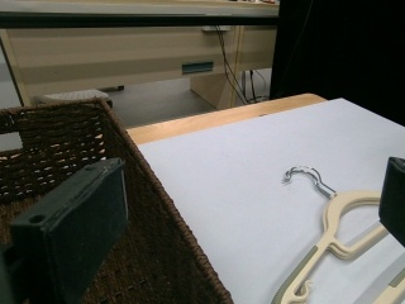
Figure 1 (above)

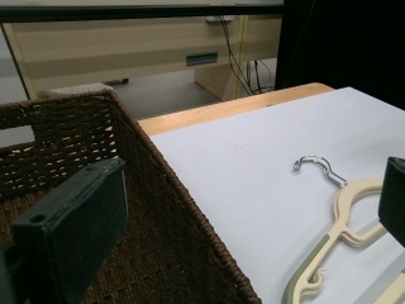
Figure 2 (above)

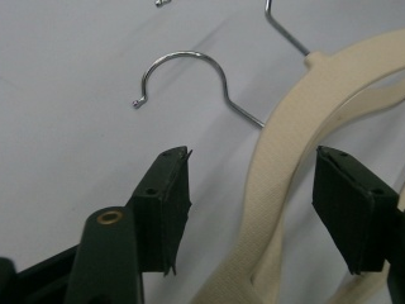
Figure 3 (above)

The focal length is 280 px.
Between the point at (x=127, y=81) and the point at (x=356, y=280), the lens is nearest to the point at (x=356, y=280).
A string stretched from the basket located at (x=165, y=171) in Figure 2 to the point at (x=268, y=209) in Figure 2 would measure 7 inches.
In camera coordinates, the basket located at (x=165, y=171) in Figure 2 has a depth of 9 inches.
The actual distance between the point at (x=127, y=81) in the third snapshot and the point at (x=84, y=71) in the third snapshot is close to 1 inch.
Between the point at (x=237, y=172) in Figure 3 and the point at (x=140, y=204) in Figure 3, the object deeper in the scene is the point at (x=237, y=172) in Figure 3.
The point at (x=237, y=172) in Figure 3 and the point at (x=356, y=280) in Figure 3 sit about 3 inches from each other.
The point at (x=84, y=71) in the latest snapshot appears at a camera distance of 6 inches.
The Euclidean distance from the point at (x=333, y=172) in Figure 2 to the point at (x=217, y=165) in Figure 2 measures 7 inches.
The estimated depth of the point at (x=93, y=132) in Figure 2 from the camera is 14 inches.
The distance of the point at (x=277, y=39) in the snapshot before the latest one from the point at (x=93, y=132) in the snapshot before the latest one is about 68 inches.
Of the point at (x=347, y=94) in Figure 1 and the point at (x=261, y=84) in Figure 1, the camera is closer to the point at (x=347, y=94) in Figure 1.
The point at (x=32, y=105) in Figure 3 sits 6 inches from the camera.
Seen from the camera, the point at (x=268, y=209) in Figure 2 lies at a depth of 14 inches.
